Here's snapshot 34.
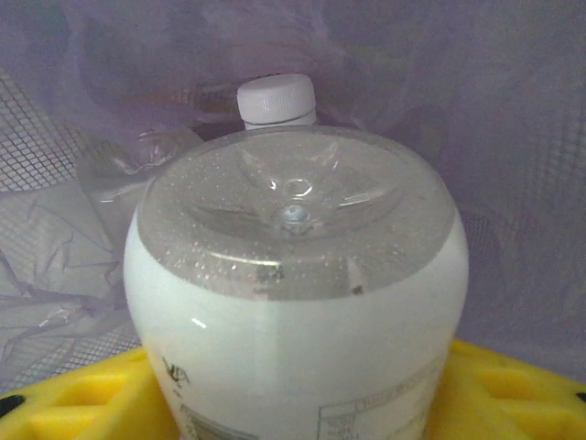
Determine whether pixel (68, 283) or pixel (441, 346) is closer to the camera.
pixel (441, 346)
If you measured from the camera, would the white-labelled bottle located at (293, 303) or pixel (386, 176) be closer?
the white-labelled bottle located at (293, 303)
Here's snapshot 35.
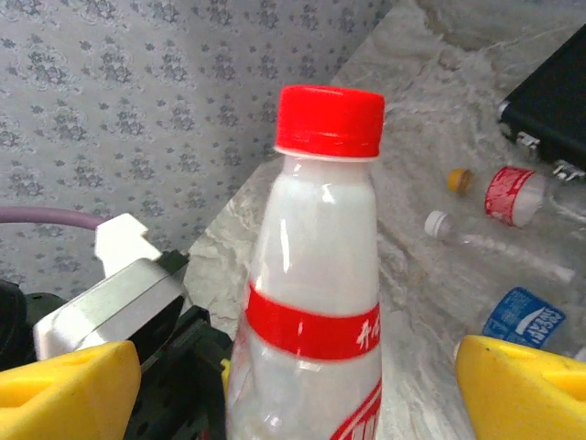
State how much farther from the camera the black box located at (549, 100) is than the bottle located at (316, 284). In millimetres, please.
about 275 mm
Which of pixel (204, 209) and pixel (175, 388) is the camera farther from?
pixel (204, 209)
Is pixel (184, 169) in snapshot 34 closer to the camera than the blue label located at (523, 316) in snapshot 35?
yes
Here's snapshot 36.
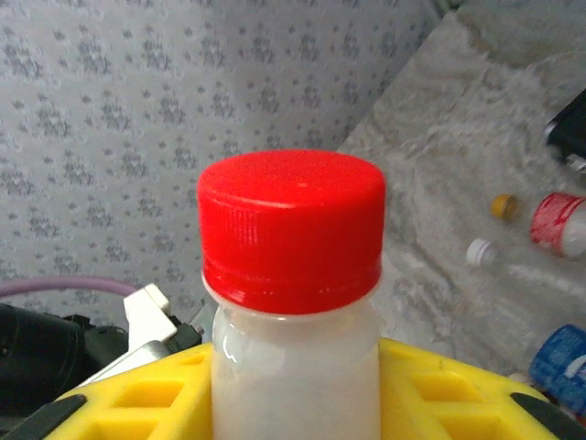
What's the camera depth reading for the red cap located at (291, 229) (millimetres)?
about 50 mm
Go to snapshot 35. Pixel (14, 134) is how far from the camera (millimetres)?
about 513 mm
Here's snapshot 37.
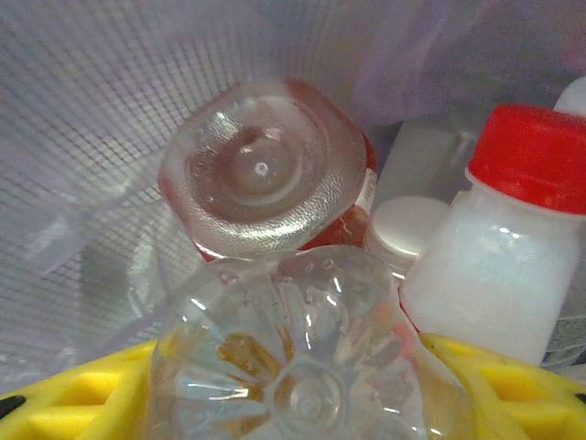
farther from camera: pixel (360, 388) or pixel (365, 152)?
pixel (365, 152)
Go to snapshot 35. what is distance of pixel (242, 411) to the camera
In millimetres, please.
about 123 mm
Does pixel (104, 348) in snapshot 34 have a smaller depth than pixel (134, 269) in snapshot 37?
no
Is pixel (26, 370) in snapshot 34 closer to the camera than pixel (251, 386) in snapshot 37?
no
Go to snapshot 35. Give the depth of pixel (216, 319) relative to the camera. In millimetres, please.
about 619 mm
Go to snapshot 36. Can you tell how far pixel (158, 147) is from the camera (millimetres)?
about 619 mm
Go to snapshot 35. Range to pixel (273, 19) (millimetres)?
about 617 mm
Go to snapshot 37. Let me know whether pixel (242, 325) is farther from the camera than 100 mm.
no
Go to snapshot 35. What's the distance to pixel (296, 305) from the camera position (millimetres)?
about 109 mm
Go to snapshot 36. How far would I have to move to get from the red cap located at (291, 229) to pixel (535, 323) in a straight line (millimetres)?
about 431 mm
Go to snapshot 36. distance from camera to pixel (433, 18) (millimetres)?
about 706 mm
